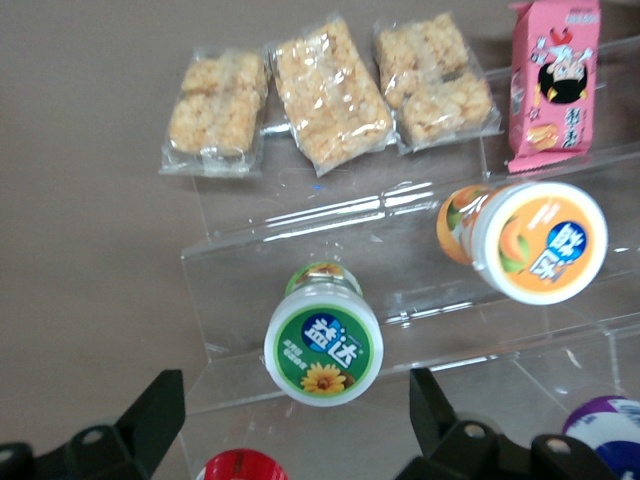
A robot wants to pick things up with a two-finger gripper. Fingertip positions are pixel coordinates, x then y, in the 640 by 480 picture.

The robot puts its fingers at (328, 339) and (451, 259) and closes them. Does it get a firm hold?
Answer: No

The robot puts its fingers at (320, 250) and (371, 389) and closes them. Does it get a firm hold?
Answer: Yes

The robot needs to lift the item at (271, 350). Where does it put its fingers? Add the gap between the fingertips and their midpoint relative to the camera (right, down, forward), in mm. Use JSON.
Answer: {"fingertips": [[251, 327], [396, 330]], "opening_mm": 76, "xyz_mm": [0, 46, 202]}

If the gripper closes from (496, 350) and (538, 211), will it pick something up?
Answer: No

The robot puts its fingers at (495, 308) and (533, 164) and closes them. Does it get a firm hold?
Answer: Yes

